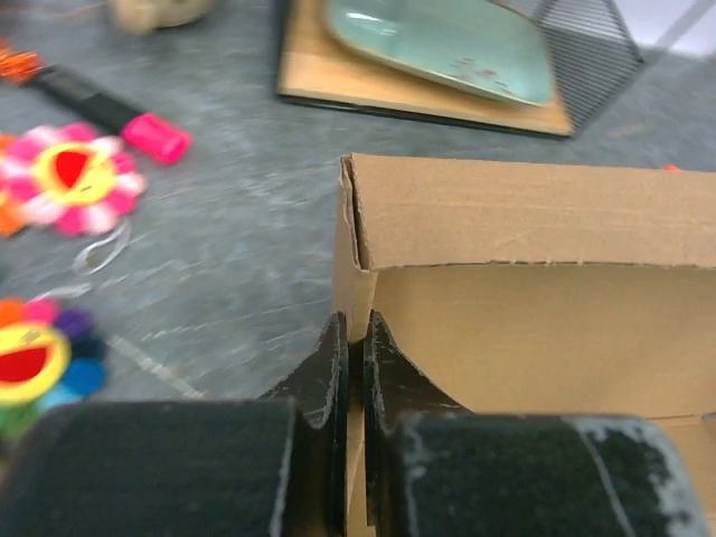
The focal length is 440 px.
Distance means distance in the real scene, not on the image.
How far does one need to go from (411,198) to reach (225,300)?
0.591ft

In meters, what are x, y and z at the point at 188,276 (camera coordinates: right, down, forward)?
(-0.110, 0.004, 0.273)

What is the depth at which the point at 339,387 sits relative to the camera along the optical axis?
0.294ft

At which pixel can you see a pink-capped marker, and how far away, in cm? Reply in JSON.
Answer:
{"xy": [112, 112], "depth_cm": 29.0}

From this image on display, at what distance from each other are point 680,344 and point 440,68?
290 mm

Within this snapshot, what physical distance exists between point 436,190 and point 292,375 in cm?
7.3

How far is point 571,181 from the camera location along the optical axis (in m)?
0.147

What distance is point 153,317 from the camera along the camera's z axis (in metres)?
0.257

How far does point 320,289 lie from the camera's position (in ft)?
0.969

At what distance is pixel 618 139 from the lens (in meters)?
0.473

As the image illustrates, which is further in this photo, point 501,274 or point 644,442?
point 501,274

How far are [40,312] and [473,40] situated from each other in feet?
1.376

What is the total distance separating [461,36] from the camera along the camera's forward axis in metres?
0.422

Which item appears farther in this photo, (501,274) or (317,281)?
(317,281)

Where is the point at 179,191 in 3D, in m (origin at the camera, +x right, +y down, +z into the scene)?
(-0.125, -0.053, 0.296)

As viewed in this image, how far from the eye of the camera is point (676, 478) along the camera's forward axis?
0.031m

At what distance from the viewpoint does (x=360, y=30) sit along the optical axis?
378 mm

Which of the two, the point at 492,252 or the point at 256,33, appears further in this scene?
the point at 256,33
